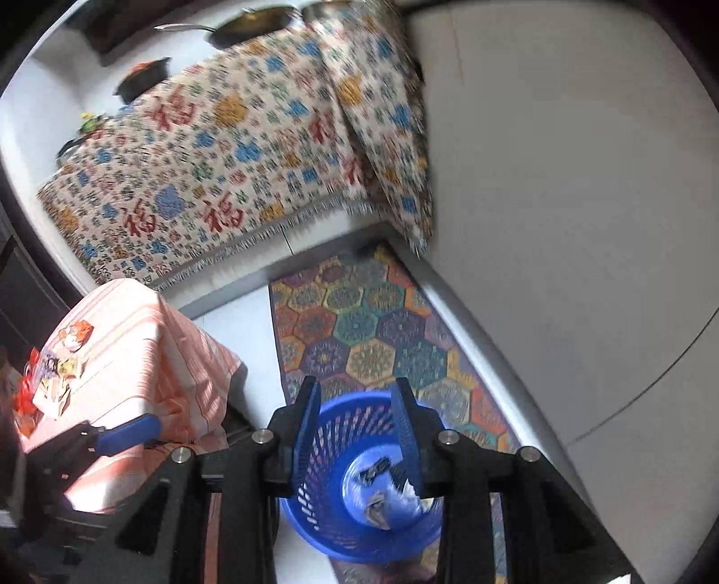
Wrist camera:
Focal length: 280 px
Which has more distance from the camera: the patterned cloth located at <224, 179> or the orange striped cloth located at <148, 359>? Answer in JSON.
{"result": "patterned cloth"}
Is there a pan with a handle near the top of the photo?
Yes, there is.
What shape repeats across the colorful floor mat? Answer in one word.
Hexagons
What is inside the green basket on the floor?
The basket is blue, not green, and it has a few scraps of what looks like trash in it.
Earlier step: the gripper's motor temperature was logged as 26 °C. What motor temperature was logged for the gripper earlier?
The gripper's motor temperature was logged as 26 °C.
